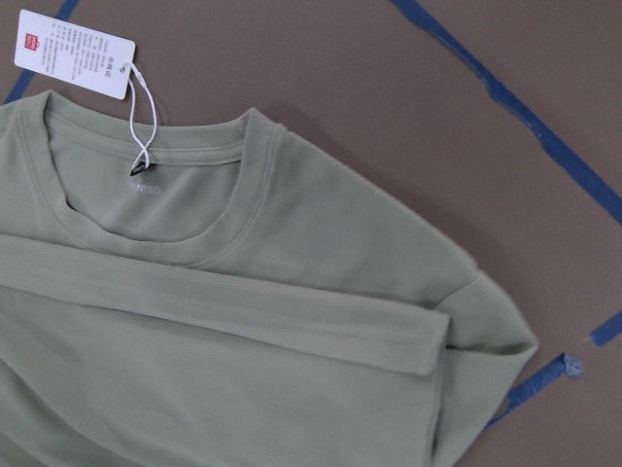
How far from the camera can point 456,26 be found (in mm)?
252

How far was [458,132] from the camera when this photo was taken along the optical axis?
10.27 inches

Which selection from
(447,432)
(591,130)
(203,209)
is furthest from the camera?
(203,209)

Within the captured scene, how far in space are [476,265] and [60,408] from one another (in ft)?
1.123

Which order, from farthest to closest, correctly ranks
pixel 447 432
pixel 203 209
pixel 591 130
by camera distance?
pixel 203 209 → pixel 447 432 → pixel 591 130

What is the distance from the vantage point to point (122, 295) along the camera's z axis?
1.108 ft

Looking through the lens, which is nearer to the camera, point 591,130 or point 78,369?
point 591,130

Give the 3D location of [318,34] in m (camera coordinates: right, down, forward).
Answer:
(0.004, -0.120, 0.273)

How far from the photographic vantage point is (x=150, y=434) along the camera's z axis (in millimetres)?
345

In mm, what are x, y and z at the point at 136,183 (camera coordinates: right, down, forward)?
(-126, -35, 321)

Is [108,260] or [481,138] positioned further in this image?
[108,260]

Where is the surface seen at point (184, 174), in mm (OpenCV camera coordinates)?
(-88, -40, 310)

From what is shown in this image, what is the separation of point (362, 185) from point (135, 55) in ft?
0.588

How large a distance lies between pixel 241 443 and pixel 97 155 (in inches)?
9.18

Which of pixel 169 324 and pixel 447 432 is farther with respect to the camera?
pixel 169 324

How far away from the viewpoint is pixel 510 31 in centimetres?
24.6

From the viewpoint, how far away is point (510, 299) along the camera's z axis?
267 mm

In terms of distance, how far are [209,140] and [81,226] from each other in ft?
0.408

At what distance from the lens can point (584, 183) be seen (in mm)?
247

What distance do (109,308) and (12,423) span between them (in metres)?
0.148

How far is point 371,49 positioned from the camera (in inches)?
10.48

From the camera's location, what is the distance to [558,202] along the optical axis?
0.252 meters

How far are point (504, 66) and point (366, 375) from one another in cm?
20.4
